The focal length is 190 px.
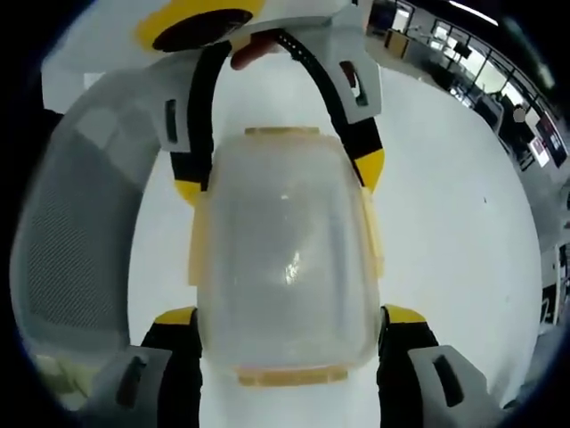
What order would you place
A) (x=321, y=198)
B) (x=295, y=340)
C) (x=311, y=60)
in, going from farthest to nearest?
(x=321, y=198) > (x=295, y=340) > (x=311, y=60)

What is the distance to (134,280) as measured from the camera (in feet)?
0.524

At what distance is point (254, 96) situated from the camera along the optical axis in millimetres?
281

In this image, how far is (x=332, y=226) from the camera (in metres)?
0.171

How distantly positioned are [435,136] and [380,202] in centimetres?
25.6

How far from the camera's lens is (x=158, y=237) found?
18.1 centimetres

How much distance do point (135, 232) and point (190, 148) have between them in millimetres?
164

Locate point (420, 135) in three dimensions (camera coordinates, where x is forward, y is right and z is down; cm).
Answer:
(26.7, 25.3, -15.9)

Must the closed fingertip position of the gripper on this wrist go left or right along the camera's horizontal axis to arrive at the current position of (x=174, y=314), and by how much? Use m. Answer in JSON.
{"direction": "left", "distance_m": 0.076}

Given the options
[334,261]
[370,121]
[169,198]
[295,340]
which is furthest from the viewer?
[169,198]

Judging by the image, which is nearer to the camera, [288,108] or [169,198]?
[169,198]

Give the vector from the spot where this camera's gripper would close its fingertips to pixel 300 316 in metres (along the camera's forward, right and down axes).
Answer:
(0.014, -0.001, 0.024)

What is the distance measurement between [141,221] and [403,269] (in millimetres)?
318

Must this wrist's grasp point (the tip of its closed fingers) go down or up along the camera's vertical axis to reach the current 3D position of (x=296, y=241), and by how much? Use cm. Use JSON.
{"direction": "up", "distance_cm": 3.7}

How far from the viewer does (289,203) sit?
7.01 inches

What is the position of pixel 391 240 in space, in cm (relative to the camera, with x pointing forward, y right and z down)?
(18.8, 11.6, 2.3)

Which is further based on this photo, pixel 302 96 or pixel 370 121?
pixel 302 96

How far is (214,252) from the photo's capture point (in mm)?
156

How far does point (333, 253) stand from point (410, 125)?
1.029 feet

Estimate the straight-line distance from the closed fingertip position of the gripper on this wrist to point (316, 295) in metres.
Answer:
0.025

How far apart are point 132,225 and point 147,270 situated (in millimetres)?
92

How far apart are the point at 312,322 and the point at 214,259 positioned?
0.325 feet

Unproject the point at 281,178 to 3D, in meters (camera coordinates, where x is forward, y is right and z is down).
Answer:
(0.185, -0.006, -0.041)

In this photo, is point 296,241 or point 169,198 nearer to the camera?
point 296,241

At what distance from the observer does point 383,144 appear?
245 mm

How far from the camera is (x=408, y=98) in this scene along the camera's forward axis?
1.078ft

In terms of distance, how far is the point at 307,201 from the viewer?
0.179 meters
